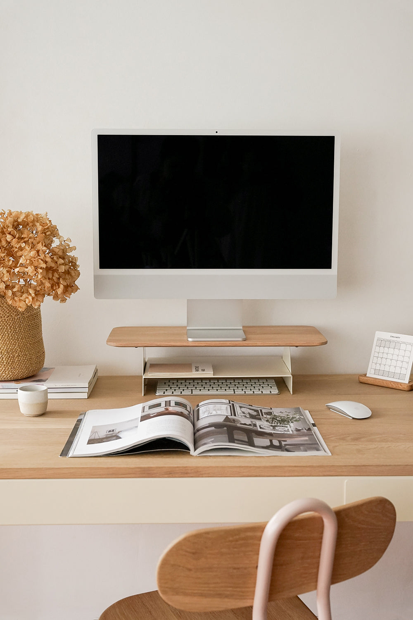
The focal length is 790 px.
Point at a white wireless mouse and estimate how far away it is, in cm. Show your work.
Location: (350, 409)
Endpoints: (326, 404), (371, 413)
Span in the image = sqrt((371 - 326)^2 + (413 - 404)^2) = 46 px
Actual span ≈ 8.9 cm
Depth = focal length * actual span / span in the image = 790 * 8.9 / 46 = 152.8 cm
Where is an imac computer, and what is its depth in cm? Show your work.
Location: (215, 220)
Endpoints: (95, 217), (336, 224)
Span in the image = sqrt((336 - 95)^2 + (224 - 217)^2) = 241 px
Actual span ≈ 51.4 cm
Depth = focal length * actual span / span in the image = 790 * 51.4 / 241 = 168.5 cm
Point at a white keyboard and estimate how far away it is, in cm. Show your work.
Location: (216, 387)
Endpoints: (157, 387), (275, 385)
Span in the image = sqrt((275 - 157)^2 + (387 - 385)^2) = 118 px
Actual span ≈ 25.6 cm
Depth = focal length * actual span / span in the image = 790 * 25.6 / 118 = 171.4 cm
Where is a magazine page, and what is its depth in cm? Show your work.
Location: (254, 430)
Endpoints: (194, 423), (320, 436)
Span in the image = sqrt((320 - 194)^2 + (436 - 423)^2) = 127 px
Actual span ≈ 23.3 cm
Depth = focal length * actual span / span in the image = 790 * 23.3 / 127 = 144.9 cm
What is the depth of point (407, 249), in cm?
181.0
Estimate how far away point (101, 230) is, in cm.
166.9
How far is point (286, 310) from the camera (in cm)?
182.4
